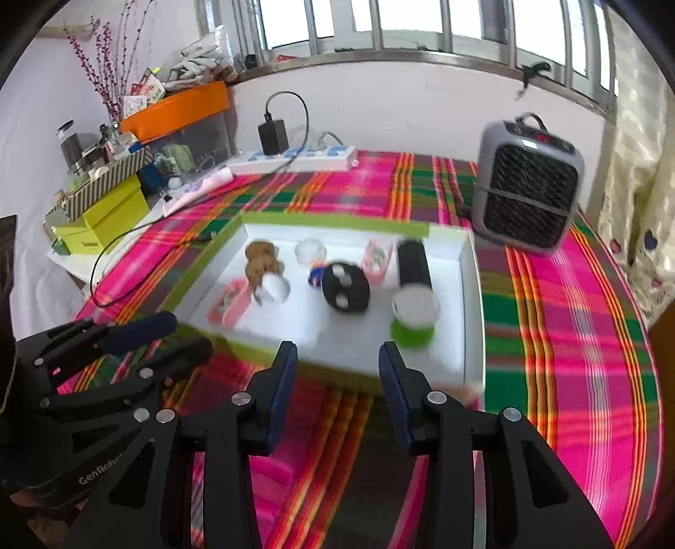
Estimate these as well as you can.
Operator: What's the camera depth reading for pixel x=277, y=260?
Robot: That's 257 mm.
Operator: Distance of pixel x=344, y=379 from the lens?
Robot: It's about 147 mm away.
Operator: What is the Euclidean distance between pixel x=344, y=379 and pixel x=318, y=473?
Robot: Looks like 63 mm.
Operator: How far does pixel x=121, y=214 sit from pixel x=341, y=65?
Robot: Close to 530 mm.
